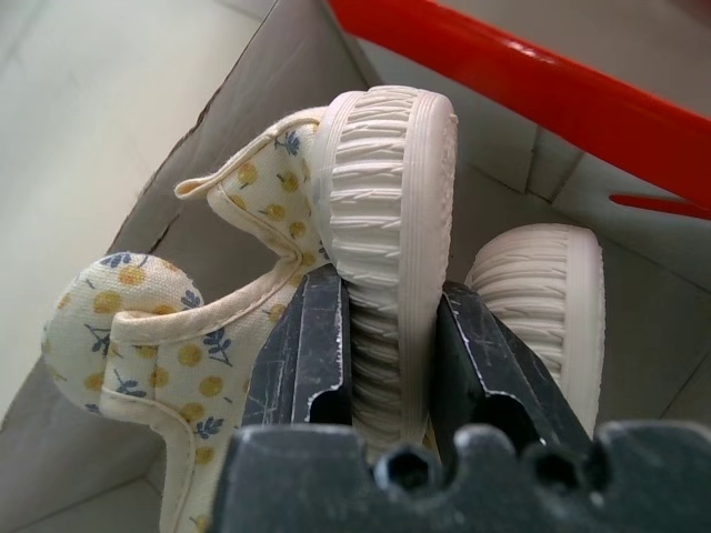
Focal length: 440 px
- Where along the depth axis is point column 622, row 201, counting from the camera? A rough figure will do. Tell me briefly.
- Somewhere near 13cm.
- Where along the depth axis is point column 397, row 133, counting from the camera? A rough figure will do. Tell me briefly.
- Somewhere near 8cm.
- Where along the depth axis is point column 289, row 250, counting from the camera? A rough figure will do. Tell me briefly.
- Somewhere near 11cm.
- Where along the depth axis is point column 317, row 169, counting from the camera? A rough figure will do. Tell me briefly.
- Somewhere near 8cm.
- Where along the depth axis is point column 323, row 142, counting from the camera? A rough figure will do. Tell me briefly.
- Somewhere near 8cm.
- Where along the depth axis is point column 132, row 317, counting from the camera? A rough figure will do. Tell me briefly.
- Somewhere near 10cm.
